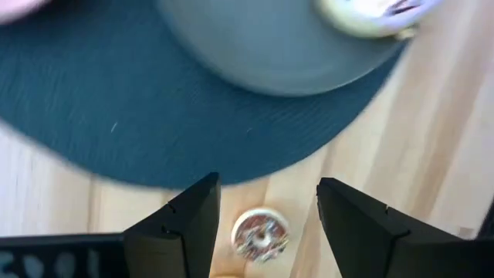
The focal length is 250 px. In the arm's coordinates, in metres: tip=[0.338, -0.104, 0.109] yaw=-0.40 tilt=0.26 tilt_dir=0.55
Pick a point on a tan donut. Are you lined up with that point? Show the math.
Tan donut: pixel (261, 233)
Going straight down, the gripper lands at: (244, 148)
Offset right in the image ~ 0.013 m
Offset up in the image ~ -0.072 m
Image right, in the arm's axes = (cos(yaw), sin(yaw)) = (cos(-0.40), sin(-0.40)) = (0.921, -0.389)
Image up, in the arm's axes = (-sin(yaw), cos(yaw)) = (0.389, 0.921)
Move = offset right * image right + offset up * image up = 0.013 * (0.921, -0.389) + (-0.072) * (0.389, 0.921) = (-0.016, -0.071) m
Goal = tip + move = (0.338, -0.104) + (-0.016, -0.071) = (0.322, -0.175) m
Length of the move = sqrt((-0.016)**2 + (-0.071)**2) = 0.073 m
Lined up (within 0.02 m)? 0.073 >= 0.02, so no
